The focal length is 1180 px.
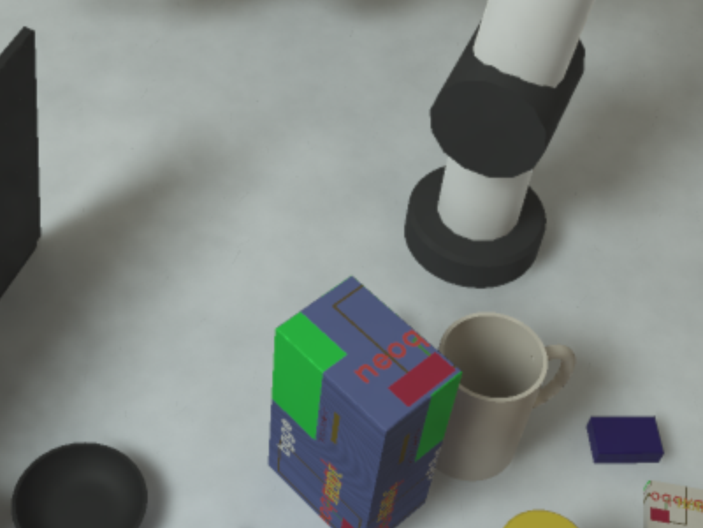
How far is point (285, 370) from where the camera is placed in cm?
73.1

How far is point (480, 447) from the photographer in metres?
0.809

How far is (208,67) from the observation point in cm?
109.8

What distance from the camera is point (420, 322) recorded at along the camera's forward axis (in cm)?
93.2

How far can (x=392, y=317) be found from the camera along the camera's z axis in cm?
72.3

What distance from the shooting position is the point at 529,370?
0.819 meters

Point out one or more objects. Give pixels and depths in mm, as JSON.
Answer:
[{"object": "mug", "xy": [494, 372], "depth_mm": 855}, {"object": "box", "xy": [357, 412], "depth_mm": 686}]
